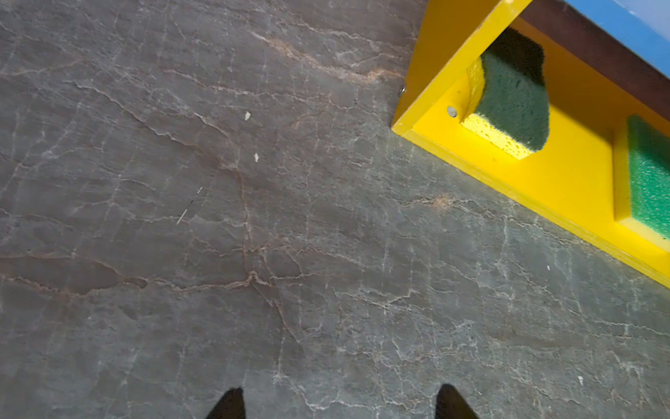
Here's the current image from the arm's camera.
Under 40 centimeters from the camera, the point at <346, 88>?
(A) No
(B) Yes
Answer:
B
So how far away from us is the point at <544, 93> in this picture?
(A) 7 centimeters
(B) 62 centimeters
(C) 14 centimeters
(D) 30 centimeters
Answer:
D
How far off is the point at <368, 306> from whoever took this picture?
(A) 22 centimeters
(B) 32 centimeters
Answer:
A
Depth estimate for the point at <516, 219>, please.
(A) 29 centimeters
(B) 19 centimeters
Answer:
A
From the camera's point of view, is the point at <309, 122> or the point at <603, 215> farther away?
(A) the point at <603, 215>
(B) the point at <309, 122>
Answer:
A
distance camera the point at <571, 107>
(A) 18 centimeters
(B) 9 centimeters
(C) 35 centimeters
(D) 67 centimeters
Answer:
C
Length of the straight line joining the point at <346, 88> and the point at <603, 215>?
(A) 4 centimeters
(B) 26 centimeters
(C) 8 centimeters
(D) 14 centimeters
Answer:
B
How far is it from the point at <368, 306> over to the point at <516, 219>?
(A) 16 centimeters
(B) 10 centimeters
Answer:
A
